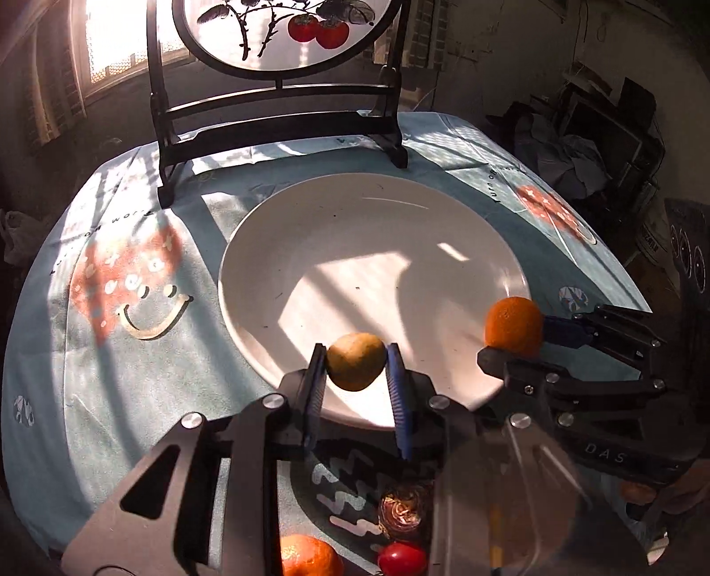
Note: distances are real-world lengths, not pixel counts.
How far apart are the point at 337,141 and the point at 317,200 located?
0.217 m

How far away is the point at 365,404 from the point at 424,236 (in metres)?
0.182

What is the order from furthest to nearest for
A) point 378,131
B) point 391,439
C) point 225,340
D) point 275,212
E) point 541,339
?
point 378,131 > point 275,212 > point 225,340 > point 391,439 > point 541,339

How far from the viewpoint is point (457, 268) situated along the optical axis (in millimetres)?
250

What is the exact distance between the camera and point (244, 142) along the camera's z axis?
33.5cm

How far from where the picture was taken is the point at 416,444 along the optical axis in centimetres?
6.4

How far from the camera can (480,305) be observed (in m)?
0.222

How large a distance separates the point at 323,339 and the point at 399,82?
0.376m

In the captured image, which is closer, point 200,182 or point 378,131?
point 200,182

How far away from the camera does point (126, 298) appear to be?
188mm

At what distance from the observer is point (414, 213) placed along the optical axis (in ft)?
0.942

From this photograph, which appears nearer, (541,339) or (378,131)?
(541,339)

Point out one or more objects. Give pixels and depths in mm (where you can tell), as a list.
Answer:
- small yellow-brown fruit [355, 359]: 106 mm
- large white plate [337, 212]: 279 mm
- dark wooden stand [275, 132]: 343 mm
- red fruit [401, 558]

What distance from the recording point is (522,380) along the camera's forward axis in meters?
0.106

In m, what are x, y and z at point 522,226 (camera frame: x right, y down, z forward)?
(0.218, -0.071, 0.302)

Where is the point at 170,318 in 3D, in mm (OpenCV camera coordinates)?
(-154, 31, 189)

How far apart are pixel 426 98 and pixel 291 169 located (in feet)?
2.982

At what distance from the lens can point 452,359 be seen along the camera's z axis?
7.40 inches
